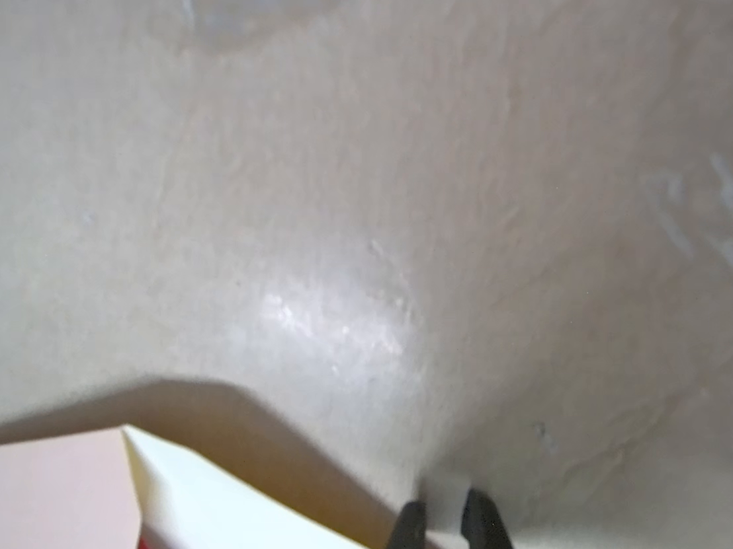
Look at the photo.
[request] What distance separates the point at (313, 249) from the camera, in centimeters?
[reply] About 7.7 cm
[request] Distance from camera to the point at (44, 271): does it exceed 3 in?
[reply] Yes
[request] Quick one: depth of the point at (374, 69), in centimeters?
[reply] About 6.4 cm
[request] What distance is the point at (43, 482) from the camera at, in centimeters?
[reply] About 12.2 cm
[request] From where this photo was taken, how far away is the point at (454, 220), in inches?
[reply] About 2.6 in
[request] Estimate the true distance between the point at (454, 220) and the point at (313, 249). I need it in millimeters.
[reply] About 24 mm
